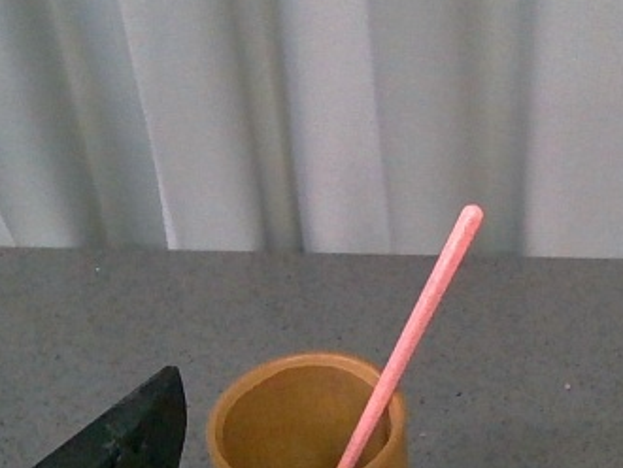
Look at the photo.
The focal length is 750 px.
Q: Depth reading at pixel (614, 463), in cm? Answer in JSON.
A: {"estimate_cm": 43.5}
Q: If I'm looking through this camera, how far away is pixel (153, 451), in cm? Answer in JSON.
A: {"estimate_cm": 9.2}
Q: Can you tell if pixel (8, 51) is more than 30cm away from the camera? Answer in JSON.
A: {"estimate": true}
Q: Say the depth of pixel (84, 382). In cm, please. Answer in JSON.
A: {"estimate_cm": 55.6}
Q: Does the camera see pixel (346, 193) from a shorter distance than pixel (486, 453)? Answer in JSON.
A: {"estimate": false}
